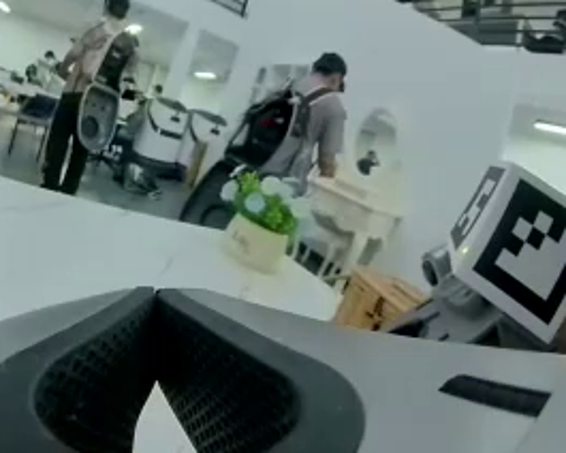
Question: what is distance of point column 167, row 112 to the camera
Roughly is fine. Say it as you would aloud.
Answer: three hundred seventy-three centimetres

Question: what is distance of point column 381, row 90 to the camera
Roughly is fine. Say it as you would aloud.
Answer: two hundred ninety-nine centimetres

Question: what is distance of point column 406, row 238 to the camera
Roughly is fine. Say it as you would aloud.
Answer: two hundred seventy-eight centimetres

